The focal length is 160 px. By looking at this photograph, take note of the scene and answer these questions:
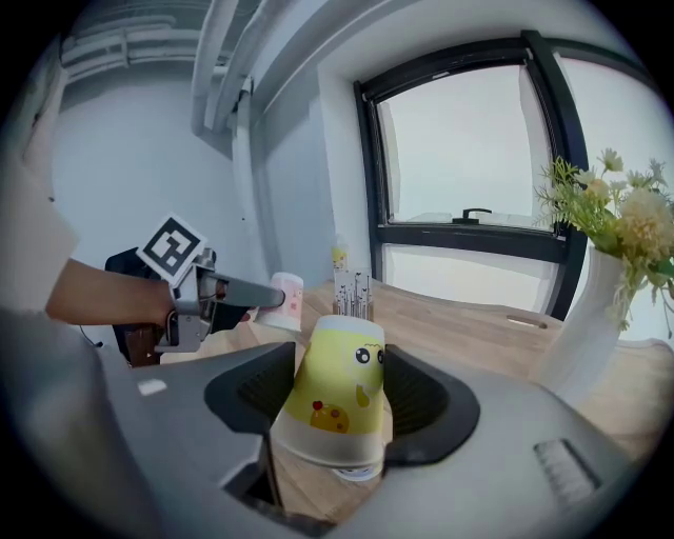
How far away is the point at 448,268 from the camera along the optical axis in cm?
67.5

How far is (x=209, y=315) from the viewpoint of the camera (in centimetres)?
16.8

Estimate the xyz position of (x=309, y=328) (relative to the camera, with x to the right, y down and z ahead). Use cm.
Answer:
(-7.8, 16.1, 39.0)

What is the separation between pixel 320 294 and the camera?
576 millimetres

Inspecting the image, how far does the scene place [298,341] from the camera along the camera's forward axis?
34.8 cm

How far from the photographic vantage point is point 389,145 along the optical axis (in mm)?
714

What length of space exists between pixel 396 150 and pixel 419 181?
218 mm

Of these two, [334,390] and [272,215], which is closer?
[334,390]

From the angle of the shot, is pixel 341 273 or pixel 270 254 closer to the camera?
pixel 341 273

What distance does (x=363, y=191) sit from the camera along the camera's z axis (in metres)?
0.784

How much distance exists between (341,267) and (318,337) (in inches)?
21.54

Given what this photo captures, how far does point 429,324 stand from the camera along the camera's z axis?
0.343m

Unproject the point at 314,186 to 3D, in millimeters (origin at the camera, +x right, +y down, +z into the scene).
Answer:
(-123, -391, 726)

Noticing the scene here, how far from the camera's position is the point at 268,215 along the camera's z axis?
1235 millimetres

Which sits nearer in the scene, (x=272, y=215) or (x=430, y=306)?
(x=430, y=306)

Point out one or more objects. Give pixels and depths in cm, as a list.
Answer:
- yellow cup (339,380): 7.5 cm

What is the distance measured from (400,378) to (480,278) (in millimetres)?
783

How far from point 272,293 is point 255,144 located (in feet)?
4.849
